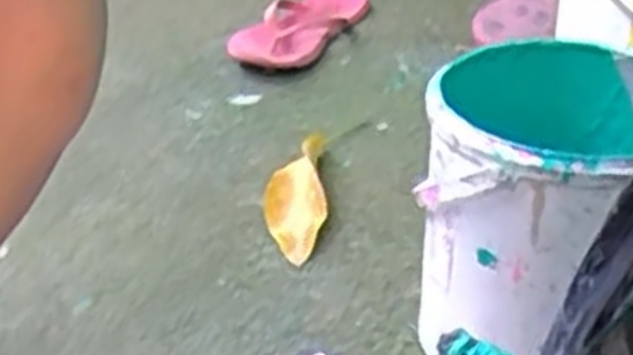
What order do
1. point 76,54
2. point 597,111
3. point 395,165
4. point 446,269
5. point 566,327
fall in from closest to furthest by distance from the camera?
point 76,54 → point 566,327 → point 446,269 → point 597,111 → point 395,165

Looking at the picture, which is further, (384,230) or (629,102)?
(384,230)

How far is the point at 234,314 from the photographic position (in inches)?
31.69

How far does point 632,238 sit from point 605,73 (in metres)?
0.394

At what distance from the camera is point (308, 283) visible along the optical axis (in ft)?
2.772

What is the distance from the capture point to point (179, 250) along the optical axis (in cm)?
87.1

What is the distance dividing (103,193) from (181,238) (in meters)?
0.111

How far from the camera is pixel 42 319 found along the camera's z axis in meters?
0.813

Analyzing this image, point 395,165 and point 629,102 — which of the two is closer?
point 629,102

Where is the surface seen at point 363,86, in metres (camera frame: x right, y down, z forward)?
(0.049, -0.096, 1.162)

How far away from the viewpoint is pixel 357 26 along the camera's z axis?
1262 millimetres

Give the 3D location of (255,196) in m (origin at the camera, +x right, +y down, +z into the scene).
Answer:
(-0.053, 0.017, 0.954)

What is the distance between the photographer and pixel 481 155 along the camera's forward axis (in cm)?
65.4

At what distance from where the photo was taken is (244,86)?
115.5 centimetres

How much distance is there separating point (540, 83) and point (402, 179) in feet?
0.598

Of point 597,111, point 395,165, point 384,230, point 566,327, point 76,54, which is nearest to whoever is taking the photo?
point 76,54

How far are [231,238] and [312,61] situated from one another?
357 mm

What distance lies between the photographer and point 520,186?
2.115 feet

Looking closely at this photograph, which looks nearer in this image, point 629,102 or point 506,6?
point 629,102

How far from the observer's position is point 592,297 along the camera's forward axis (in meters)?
0.425

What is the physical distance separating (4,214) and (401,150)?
64.7cm

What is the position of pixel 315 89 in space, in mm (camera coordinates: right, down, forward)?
(-2, -94, 1170)

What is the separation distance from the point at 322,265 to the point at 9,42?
53.0cm
